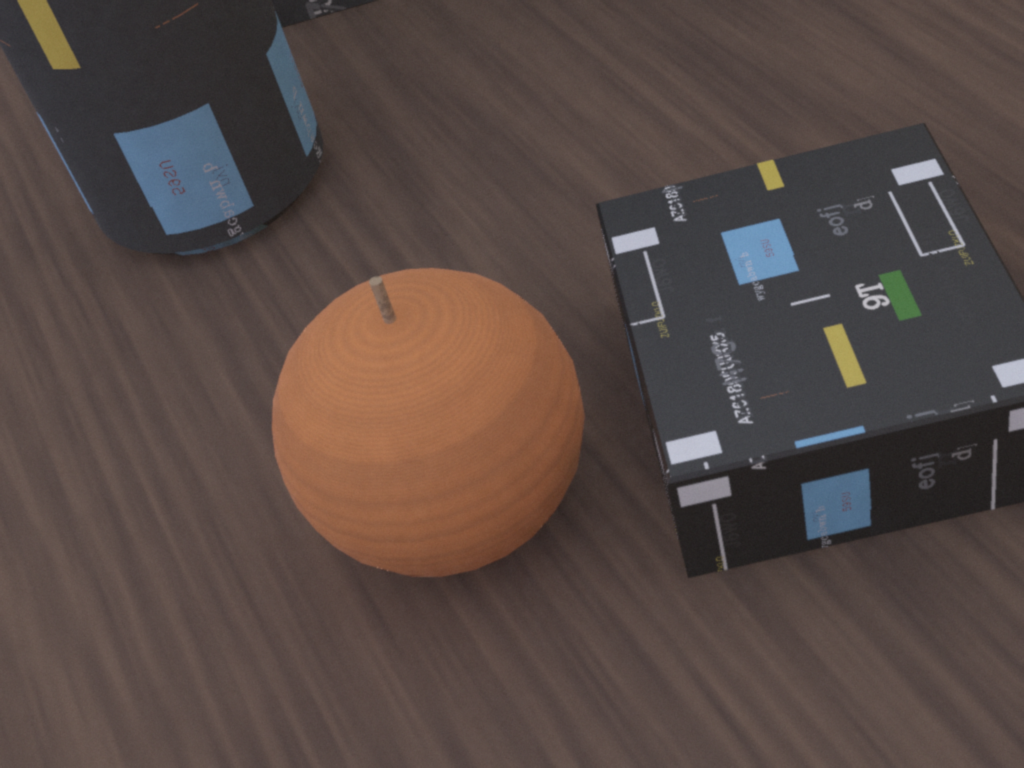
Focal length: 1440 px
The depth at the box at column 820, row 348 is twenty-eight centimetres.
Out of the point at column 212, row 467 and the point at column 720, row 393, the one further from the camera is the point at column 212, row 467.
From the viewpoint of this photo, the point at column 68, row 275 is forty-one centimetres away.
The camera sees the point at column 758, row 305 at a depth of thirty centimetres.
